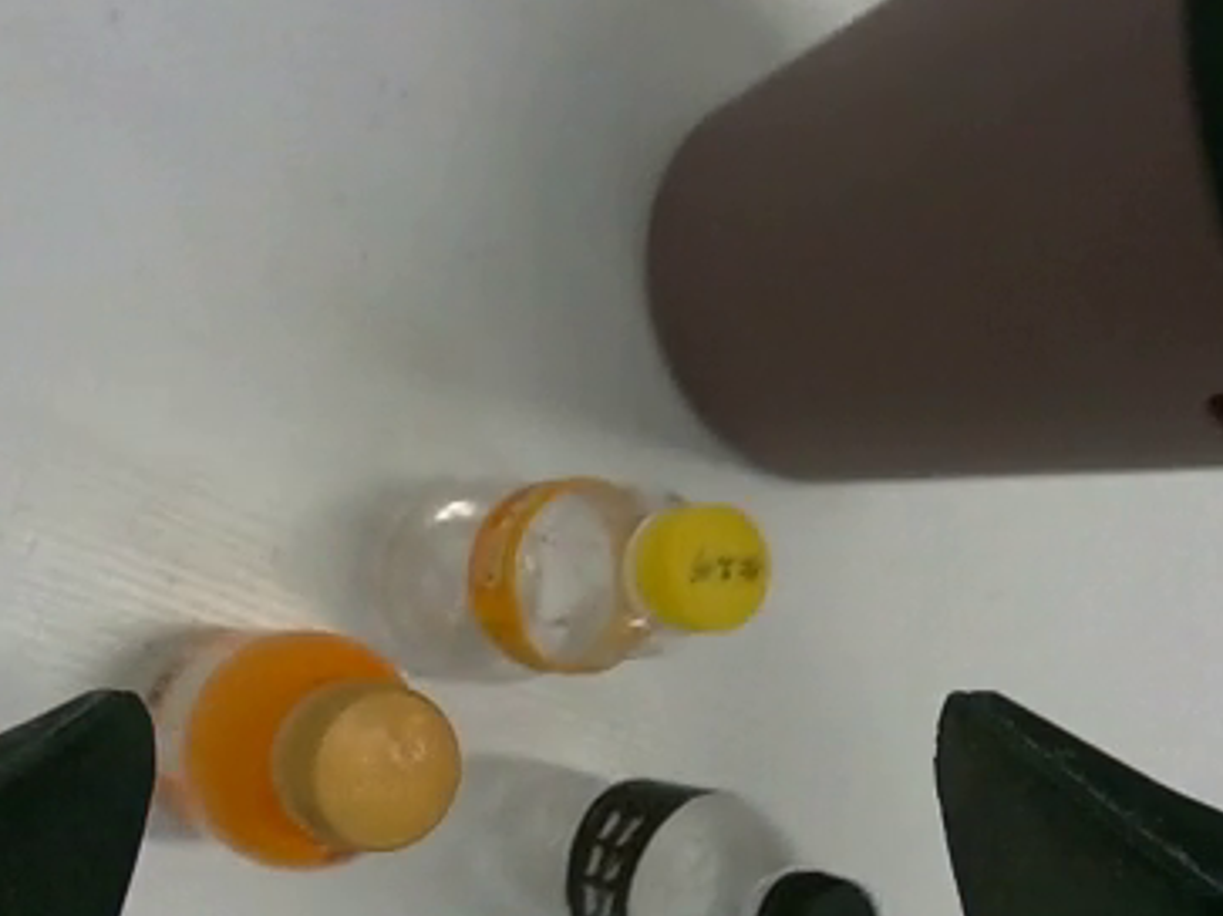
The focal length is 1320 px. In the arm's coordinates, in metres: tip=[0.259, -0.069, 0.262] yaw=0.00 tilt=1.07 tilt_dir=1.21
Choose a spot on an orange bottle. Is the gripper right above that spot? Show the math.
Orange bottle: at (301, 756)
Where the gripper would land: (68, 695)
Offset right in the picture ≈ 0.029 m
Offset up in the picture ≈ -0.012 m
Picture right, in the arm's axes = (cos(yaw), sin(yaw)) = (cos(0.00), sin(0.00)) = (1.000, 0.000)
Picture up, in the arm's axes = (-sin(yaw), cos(yaw)) = (0.000, 1.000)
Move = offset right · picture right + offset up · picture up = 0.029 · (1.000, 0.000) + (-0.012) · (0.000, 1.000) = (0.029, -0.012) m
Goal = tip + move = (0.259, -0.069) + (0.029, -0.012) = (0.288, -0.081) m
Distance to move = √(0.029² + (-0.012)²) = 0.031 m
Lined up (within 0.02 m)? 0.031 ≥ 0.02, so no
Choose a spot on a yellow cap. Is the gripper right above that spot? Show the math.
Yellow cap: at (699, 557)
Where the gripper would land: (68, 695)
Offset right in the picture ≈ 0.117 m
Offset up in the picture ≈ 0.033 m
Picture right, in the arm's axes = (cos(yaw), sin(yaw)) = (cos(0.00), sin(0.00)) = (1.000, 0.000)
Picture up, in the arm's axes = (-sin(yaw), cos(yaw)) = (0.000, 1.000)
Move = offset right · picture right + offset up · picture up = 0.117 · (1.000, 0.000) + 0.033 · (0.000, 1.000) = (0.117, 0.033) m
Goal = tip + move = (0.259, -0.069) + (0.117, 0.033) = (0.376, -0.036) m
Distance to move = √(0.117² + 0.033²) = 0.122 m
Lined up (within 0.02 m)? 0.122 ≥ 0.02, so no
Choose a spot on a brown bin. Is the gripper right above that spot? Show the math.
Brown bin: at (1194, 176)
Where the gripper would land: (68, 695)
Offset right in the picture ≈ 0.186 m
Offset up in the picture ≈ 0.113 m
Picture right, in the arm's axes = (cos(yaw), sin(yaw)) = (cos(0.00), sin(0.00)) = (1.000, 0.000)
Picture up, in the arm's axes = (-sin(yaw), cos(yaw)) = (0.000, 1.000)
Move = offset right · picture right + offset up · picture up = 0.186 · (1.000, 0.000) + 0.113 · (0.000, 1.000) = (0.186, 0.113) m
Goal = tip + move = (0.259, -0.069) + (0.186, 0.113) = (0.445, 0.044) m
Distance to move = √(0.186² + 0.113²) = 0.218 m
Lined up (within 0.02 m)? 0.218 ≥ 0.02, so no
